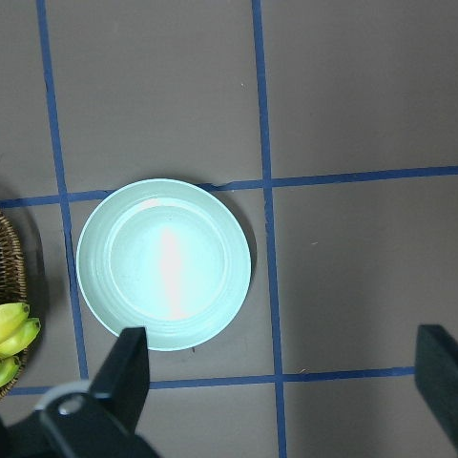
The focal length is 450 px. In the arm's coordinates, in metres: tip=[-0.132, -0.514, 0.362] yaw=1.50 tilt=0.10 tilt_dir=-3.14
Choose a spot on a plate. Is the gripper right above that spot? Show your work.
Plate: at (163, 253)
Going straight down, the gripper lands at: (269, 227)
Error right in the picture: about -0.123 m
Error up in the picture: about -0.028 m
Picture right, in the arm's axes = (cos(yaw), sin(yaw)) = (cos(1.50), sin(1.50)) = (0.071, 0.997)
Picture up, in the arm's axes = (-sin(yaw), cos(yaw)) = (-0.997, 0.071)
Move = error right * picture right + error up * picture up = -0.123 * (0.071, 0.997) + (-0.028) * (-0.997, 0.071) = (0.019, -0.125) m
Goal = tip + move = (-0.132, -0.514) + (0.019, -0.125) = (-0.113, -0.639) m
Length of the move = sqrt(0.019^2 + (-0.125)^2) = 0.126 m
Lined up (within 0.02 m)? 0.126 >= 0.02, so no
